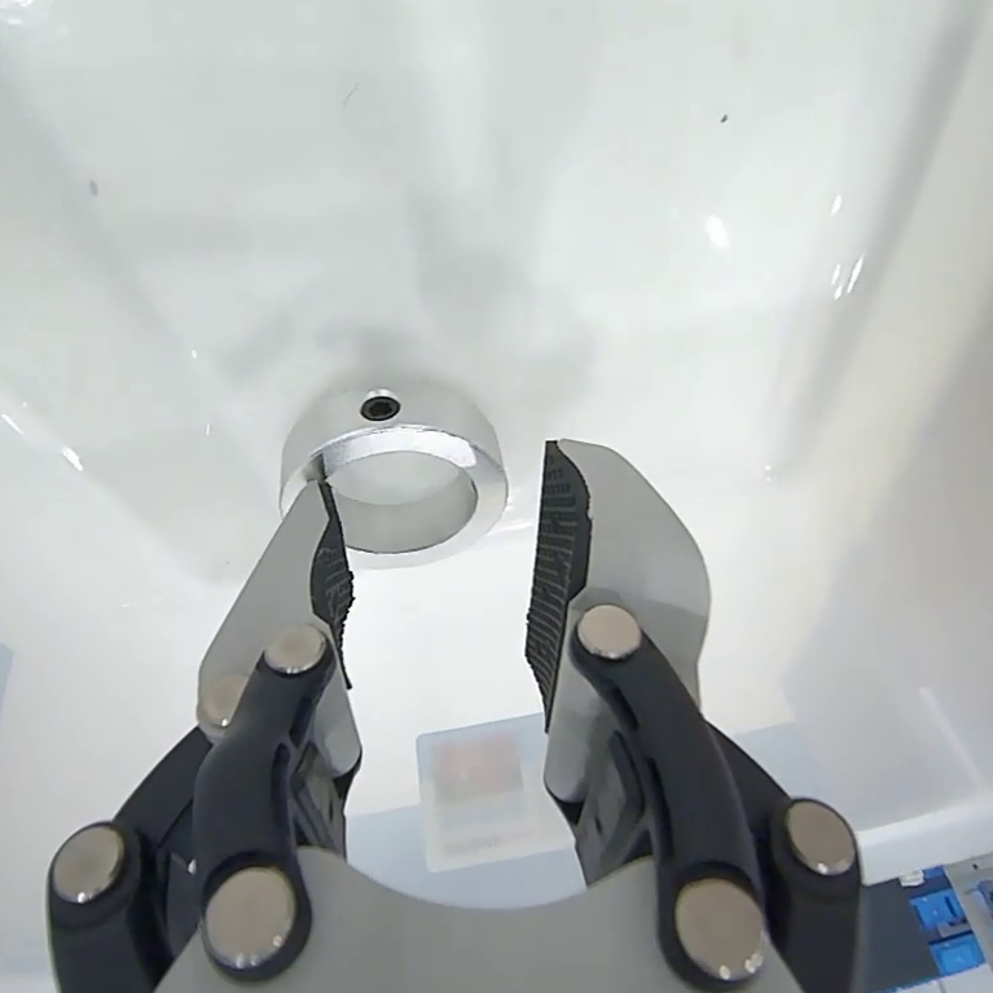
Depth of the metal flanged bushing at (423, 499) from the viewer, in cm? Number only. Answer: 14.9
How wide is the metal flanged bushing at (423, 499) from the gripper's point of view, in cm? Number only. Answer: 4.6
